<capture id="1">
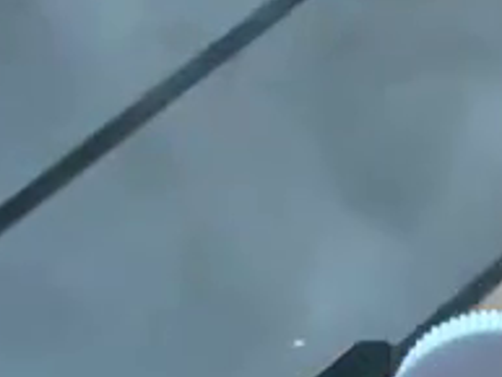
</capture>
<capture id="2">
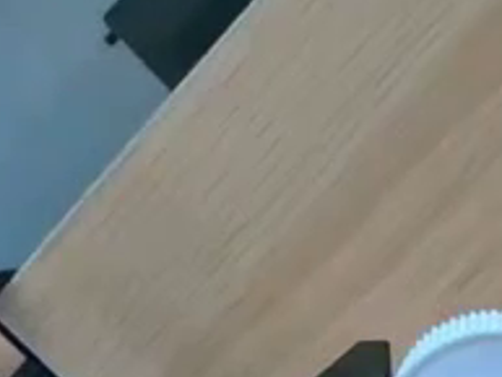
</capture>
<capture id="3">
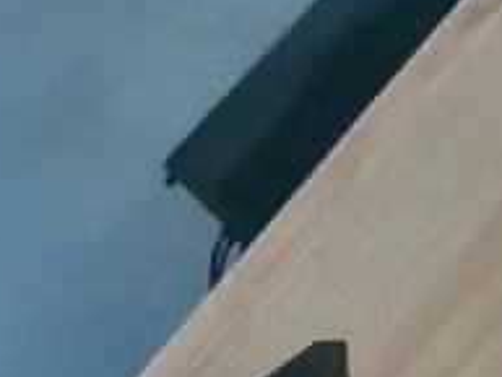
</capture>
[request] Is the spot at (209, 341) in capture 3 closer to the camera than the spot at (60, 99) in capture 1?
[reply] Yes
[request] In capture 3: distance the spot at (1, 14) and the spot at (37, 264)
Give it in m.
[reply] 0.32
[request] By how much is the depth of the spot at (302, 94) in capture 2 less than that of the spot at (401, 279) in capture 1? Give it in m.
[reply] 1.33
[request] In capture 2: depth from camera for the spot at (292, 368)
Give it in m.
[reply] 0.15
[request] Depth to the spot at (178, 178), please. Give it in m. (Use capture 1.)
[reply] 1.80
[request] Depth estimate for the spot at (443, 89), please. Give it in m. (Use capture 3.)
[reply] 0.20
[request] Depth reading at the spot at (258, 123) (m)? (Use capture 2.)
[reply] 0.15
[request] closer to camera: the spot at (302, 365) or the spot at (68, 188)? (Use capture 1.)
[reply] spot at (302, 365)
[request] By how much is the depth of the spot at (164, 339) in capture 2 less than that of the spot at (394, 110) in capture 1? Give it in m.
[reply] 1.55
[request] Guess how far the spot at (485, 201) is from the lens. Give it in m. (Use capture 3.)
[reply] 0.20
